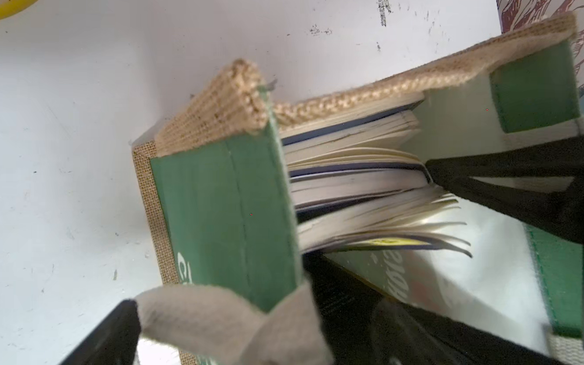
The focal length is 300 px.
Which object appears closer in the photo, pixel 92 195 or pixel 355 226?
pixel 355 226

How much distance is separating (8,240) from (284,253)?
0.834ft

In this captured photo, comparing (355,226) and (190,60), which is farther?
(190,60)

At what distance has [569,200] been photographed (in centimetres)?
15.9

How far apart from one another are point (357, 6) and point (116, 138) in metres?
0.328

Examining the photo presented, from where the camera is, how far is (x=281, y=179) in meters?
0.064

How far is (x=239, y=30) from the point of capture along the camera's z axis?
11.51 inches

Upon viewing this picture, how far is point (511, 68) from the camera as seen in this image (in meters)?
0.163

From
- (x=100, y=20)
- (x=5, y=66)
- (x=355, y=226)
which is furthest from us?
(x=100, y=20)

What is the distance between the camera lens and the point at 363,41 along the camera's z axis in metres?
0.384

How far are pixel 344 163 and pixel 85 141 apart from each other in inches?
8.33

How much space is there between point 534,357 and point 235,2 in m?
0.318

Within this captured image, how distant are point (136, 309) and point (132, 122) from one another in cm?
19.8

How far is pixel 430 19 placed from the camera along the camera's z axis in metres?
0.451

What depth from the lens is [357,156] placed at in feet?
0.532

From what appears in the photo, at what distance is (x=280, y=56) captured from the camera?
32.0cm

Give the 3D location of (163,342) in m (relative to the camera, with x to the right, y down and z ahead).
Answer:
(-0.043, 0.049, 0.099)

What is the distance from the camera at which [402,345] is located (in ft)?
0.286

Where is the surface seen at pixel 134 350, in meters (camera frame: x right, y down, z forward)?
(-0.050, 0.049, 0.094)

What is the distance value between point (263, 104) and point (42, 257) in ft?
0.841

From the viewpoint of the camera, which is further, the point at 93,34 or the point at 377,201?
the point at 93,34

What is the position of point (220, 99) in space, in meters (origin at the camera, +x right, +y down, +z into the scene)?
(-0.017, -0.019, 0.068)

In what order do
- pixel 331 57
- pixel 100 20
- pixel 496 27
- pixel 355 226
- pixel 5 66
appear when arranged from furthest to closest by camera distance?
pixel 496 27
pixel 331 57
pixel 100 20
pixel 5 66
pixel 355 226
